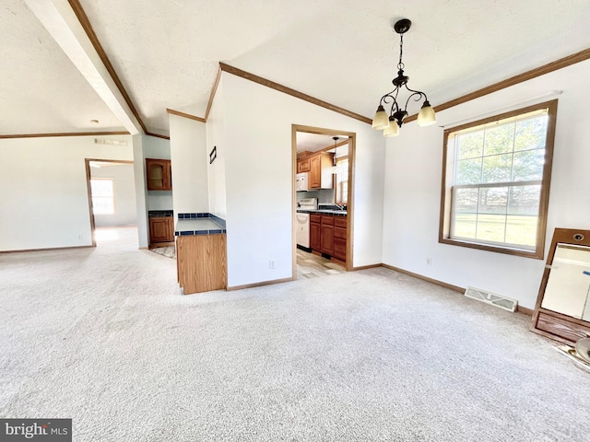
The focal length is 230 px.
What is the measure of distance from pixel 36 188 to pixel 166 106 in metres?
3.80

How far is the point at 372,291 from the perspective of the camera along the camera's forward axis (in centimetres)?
295

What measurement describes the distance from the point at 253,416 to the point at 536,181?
320cm

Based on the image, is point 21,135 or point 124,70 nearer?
point 124,70

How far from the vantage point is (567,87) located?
6.72ft

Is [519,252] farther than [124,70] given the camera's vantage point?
No

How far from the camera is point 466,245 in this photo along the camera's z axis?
282 cm

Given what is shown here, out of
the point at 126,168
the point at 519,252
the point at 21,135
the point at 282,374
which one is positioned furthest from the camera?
the point at 126,168

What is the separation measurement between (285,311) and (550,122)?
3.13 metres

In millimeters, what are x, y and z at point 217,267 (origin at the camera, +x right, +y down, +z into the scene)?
(-1008, 603, 2955)

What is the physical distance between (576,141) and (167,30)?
3899mm

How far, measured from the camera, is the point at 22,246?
504 centimetres

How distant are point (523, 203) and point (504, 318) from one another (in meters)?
1.20

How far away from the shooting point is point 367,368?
1585 mm

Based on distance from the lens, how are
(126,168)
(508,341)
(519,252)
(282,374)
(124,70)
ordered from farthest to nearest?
(126,168)
(124,70)
(519,252)
(508,341)
(282,374)

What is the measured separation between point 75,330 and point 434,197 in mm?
4264

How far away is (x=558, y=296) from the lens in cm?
202

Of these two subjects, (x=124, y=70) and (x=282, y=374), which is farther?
(x=124, y=70)

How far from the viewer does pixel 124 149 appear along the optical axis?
5746 mm

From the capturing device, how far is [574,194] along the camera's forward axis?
204 cm

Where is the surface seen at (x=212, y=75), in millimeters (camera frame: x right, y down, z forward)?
(-1077, -1907, 2980)

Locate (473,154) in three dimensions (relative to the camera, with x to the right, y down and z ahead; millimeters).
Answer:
(2194, -822, 2809)

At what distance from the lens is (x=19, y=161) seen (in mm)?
4930
